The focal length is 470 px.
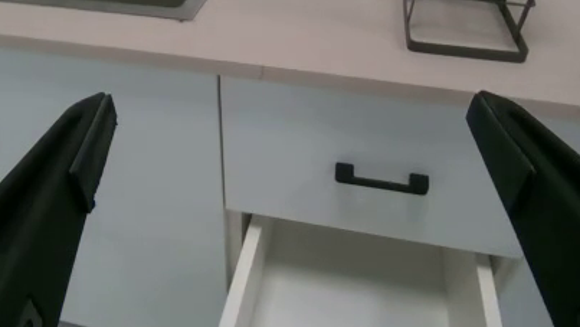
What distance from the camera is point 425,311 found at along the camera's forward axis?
2.418 feet

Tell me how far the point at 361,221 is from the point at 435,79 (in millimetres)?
215

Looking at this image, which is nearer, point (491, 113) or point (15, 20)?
point (491, 113)

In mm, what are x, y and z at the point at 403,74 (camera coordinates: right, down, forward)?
(108, -86, 461)

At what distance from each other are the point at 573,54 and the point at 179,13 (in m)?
0.427

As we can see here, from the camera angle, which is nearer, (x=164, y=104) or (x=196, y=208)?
(x=164, y=104)

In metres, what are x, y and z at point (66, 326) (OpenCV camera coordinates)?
(-0.475, 0.345, 0.990)

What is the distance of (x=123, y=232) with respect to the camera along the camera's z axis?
692 mm

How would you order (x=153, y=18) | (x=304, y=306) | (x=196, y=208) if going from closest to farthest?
(x=153, y=18)
(x=196, y=208)
(x=304, y=306)

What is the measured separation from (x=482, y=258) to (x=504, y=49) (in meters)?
0.283

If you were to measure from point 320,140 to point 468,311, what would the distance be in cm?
32.4

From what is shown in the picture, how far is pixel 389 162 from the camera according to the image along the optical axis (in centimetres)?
53.4

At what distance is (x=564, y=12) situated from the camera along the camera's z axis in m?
0.595

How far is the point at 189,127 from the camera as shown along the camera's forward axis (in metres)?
0.540

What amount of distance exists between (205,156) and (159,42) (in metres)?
0.149

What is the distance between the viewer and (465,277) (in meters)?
0.677

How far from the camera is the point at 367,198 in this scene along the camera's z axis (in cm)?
57.5

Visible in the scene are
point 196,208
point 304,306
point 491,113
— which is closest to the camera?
point 491,113

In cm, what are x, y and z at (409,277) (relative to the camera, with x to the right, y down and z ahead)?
(18.6, 18.0, 77.3)

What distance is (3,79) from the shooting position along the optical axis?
0.537 metres

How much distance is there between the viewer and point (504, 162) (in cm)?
11.9

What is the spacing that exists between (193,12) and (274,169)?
0.669ft

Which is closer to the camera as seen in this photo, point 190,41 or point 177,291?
point 190,41
